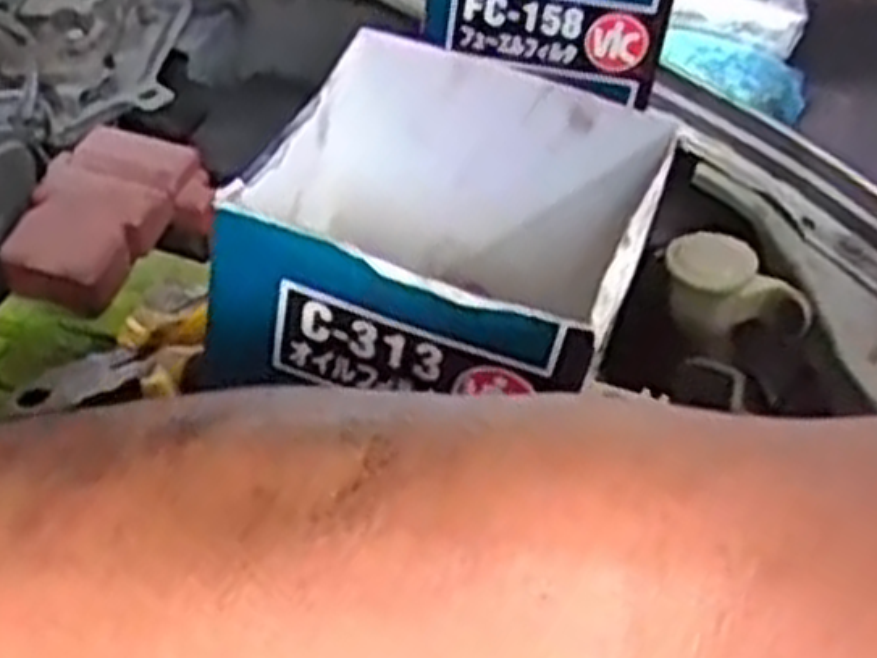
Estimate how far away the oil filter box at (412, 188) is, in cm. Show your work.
Edges: (214, 197), (662, 197)
True size ≈ 14.0 cm
Size in the image = 662 − 214 = 448 px
Focal length ≈ 1290 px
Depth = focal length × true size / size in the image = 1290 × 14.0 / 448 = 40.3 cm
